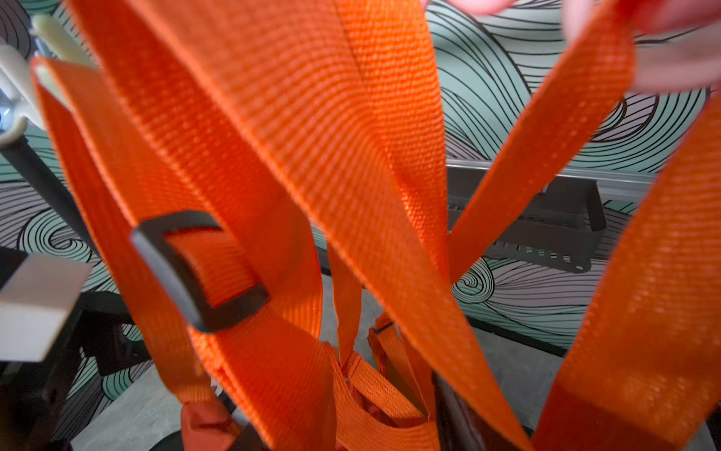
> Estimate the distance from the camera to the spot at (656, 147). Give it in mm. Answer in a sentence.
The camera is 337 mm from the spot at (656, 147).
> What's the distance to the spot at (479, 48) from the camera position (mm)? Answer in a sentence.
The depth is 375 mm.
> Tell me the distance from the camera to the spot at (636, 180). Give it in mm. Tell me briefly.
Looks like 363 mm.
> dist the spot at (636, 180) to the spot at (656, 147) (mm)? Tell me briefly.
Close to 45 mm.
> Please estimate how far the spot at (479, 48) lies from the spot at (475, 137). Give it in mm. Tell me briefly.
roughly 125 mm
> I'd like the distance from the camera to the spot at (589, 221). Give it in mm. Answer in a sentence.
I'd say 321 mm.
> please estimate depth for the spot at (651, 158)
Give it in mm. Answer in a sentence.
The spot at (651, 158) sits about 346 mm away.
